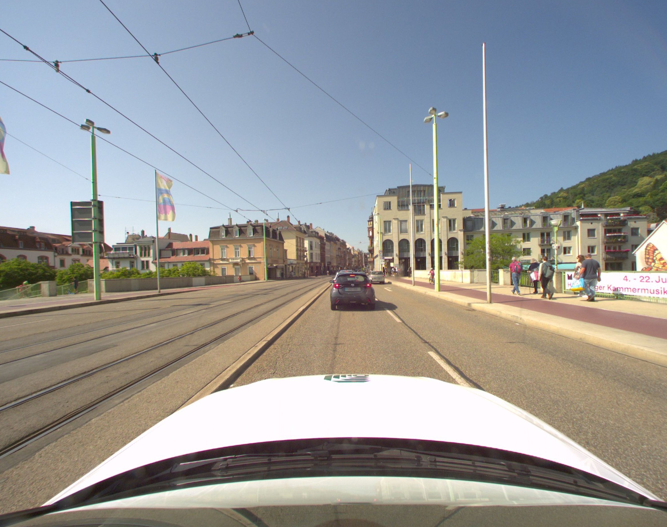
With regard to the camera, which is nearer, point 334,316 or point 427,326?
point 427,326

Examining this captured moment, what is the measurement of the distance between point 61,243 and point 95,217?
8593 centimetres

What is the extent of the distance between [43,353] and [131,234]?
9280 cm

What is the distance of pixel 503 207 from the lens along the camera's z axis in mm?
63350

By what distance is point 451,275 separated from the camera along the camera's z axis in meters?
25.8

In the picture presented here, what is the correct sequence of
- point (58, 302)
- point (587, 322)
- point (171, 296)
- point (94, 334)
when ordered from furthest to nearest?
1. point (171, 296)
2. point (58, 302)
3. point (94, 334)
4. point (587, 322)

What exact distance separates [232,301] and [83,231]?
11421mm

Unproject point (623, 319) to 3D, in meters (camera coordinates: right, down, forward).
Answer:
(7.06, 1.34, 6.45)

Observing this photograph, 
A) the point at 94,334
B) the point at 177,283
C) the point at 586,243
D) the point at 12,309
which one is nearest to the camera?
the point at 94,334

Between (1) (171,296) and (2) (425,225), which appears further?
(2) (425,225)

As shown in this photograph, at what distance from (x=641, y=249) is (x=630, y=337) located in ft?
163

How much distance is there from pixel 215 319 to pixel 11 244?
88911 mm

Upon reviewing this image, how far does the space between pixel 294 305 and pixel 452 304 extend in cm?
685

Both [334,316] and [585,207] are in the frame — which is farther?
[585,207]

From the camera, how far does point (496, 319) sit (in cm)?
801

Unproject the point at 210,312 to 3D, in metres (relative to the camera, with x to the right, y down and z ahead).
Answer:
(-4.49, 1.78, 10.18)

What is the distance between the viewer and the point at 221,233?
54182 mm

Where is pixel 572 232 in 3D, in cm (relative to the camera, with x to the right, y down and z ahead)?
(4023, -508, 4523)

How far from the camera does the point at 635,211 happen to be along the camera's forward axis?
45.3 m

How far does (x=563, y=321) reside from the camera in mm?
6506

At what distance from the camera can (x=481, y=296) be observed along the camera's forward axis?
12.3 m

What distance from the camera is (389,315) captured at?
9075mm

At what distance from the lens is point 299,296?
649 inches
